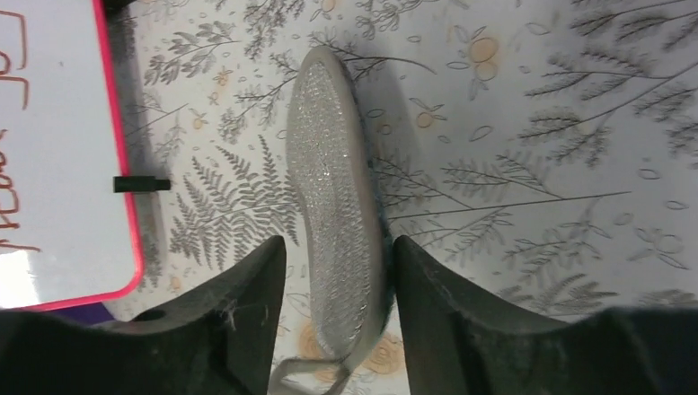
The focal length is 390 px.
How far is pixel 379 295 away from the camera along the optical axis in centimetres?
14.7

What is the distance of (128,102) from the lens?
0.330m

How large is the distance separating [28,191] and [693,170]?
0.403 metres

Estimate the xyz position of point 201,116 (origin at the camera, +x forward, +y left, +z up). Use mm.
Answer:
(286, 110, 61)

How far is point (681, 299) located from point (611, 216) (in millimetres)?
41

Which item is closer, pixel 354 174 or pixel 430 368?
pixel 430 368

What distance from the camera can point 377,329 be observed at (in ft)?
0.490

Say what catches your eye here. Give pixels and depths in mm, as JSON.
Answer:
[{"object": "whiteboard", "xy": [37, 155], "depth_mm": 289}]

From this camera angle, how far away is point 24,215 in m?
0.289

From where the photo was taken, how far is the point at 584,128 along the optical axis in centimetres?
16.8

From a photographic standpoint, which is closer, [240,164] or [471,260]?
[471,260]

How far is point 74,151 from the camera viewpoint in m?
0.293

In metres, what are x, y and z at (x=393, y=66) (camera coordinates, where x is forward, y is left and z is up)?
(0.207, -0.023, 0.070)

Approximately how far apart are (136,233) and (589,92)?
31.5cm

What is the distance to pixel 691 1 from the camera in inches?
5.75

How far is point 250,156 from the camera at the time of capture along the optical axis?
26.7 cm

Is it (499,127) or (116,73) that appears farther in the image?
(116,73)

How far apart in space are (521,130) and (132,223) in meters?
0.286
